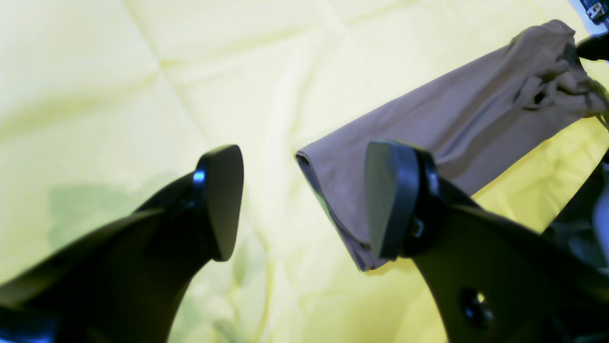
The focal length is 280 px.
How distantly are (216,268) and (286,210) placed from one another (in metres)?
0.08

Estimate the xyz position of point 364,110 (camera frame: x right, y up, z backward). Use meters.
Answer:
(0.072, 0.073, -0.337)

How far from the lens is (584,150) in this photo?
1.564 ft

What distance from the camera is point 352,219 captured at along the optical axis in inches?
11.19

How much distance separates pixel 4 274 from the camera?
0.20 m

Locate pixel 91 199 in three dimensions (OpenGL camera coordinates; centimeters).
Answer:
(-17.8, -2.4, -23.4)

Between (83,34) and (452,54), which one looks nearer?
(83,34)

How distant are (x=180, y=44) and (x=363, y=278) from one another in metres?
0.30

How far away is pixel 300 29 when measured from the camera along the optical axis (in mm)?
334

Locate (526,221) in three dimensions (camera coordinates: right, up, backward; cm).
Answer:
(31.4, -7.1, -38.2)

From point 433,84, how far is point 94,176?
0.41 m

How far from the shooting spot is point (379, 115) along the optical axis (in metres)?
0.34

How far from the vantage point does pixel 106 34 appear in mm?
260

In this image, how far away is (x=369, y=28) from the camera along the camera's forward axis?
0.37m

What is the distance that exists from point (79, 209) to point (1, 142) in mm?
78

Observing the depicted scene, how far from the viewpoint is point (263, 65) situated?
0.31 meters

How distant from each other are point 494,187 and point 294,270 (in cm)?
30.3

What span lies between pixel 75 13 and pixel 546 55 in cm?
68.0

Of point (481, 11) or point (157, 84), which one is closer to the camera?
point (157, 84)

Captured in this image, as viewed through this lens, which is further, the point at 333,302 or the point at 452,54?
the point at 452,54

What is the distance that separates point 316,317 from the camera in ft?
0.86
